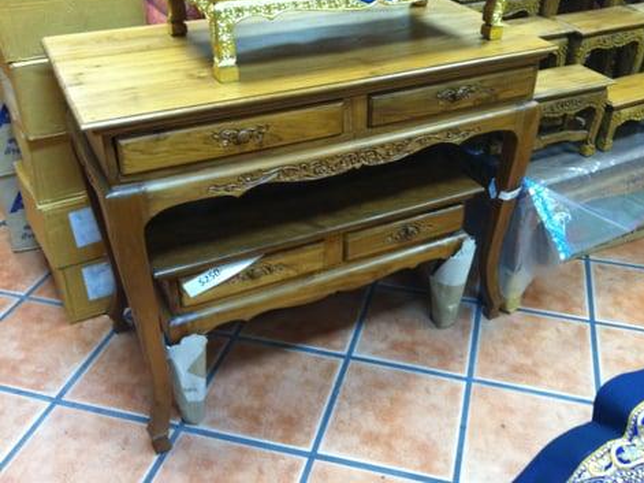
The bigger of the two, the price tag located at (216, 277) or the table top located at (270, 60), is the table top.
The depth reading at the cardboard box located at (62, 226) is 2.7 meters.
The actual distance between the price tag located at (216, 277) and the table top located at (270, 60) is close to 0.5 meters.
